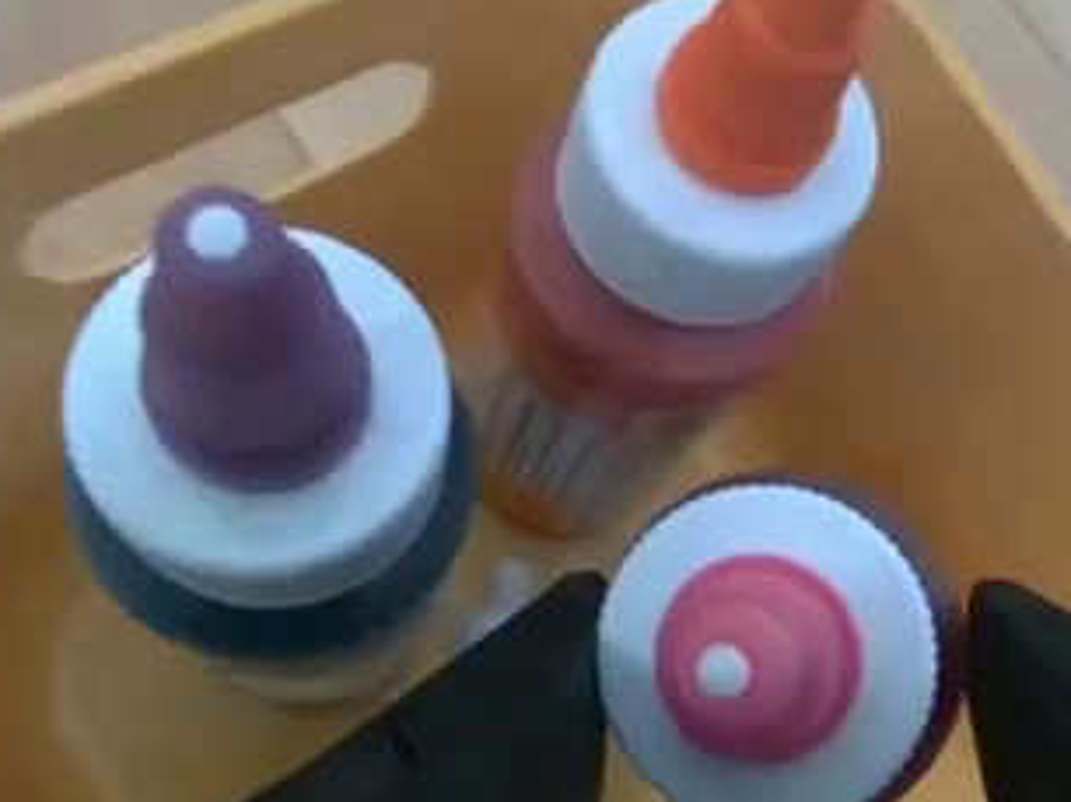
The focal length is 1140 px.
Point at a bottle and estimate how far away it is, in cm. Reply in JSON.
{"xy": [264, 408], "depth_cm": 7.6}
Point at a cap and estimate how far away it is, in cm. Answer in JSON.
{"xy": [761, 71], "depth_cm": 8.7}
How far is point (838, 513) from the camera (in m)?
0.089
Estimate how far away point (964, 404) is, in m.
0.147
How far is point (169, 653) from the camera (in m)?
0.164
